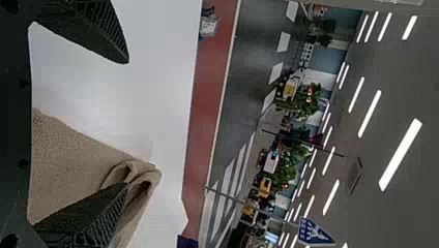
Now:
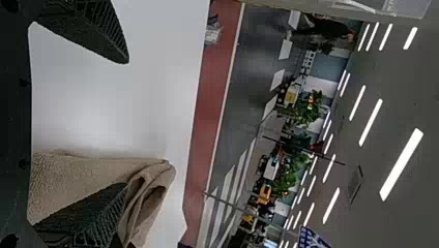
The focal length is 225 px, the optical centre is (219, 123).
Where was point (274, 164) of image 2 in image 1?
[274, 158]
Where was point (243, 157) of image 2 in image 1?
[243, 151]
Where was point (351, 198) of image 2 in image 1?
[350, 190]
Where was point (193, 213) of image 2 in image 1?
[193, 207]
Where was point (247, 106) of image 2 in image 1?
[246, 100]
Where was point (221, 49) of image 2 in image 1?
[218, 41]
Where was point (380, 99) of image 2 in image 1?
[379, 91]
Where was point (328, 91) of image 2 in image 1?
[327, 83]
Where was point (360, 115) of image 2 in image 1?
[359, 107]
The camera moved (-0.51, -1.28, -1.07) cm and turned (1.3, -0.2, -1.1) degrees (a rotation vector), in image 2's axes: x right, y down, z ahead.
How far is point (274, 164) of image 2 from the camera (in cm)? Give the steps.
In image 1: (274, 158)
Lens distortion: small
Without the rotation = (274, 158) rotated by (-1.3, 0.2, 1.1) degrees = (274, 164)
Parallax in x = 274 - 274 = 0 px, too small to triangulate
Depth ~ 780.7 cm
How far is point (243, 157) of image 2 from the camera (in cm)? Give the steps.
In image 1: (243, 151)
Lens distortion: small
Without the rotation = (243, 151) rotated by (-1.3, 0.2, 1.1) degrees = (243, 157)
Parallax in x = 243 - 243 = 0 px, too small to triangulate
Depth ~ 546.3 cm
